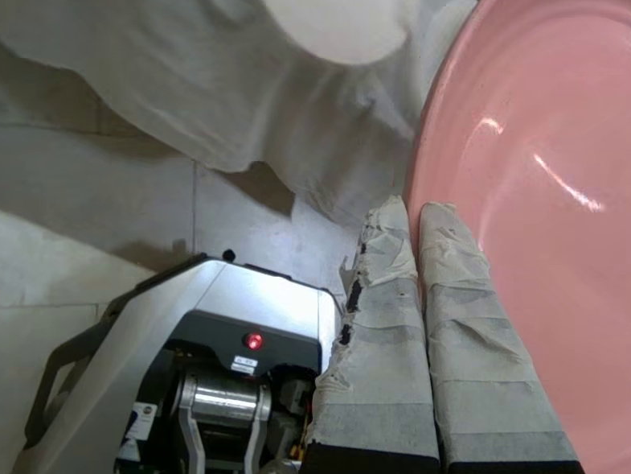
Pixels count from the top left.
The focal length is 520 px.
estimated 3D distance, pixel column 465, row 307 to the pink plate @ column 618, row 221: 11.4 centimetres
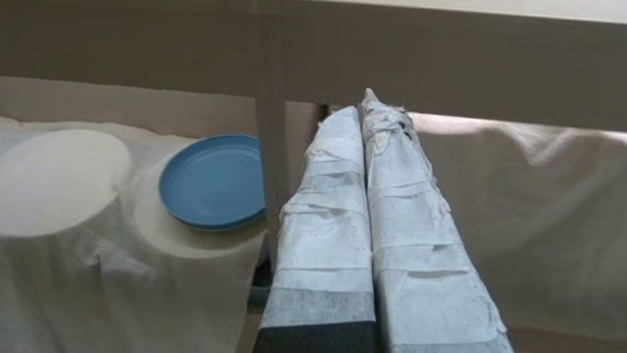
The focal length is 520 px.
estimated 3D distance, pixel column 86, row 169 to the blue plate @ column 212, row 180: 21.3 centimetres
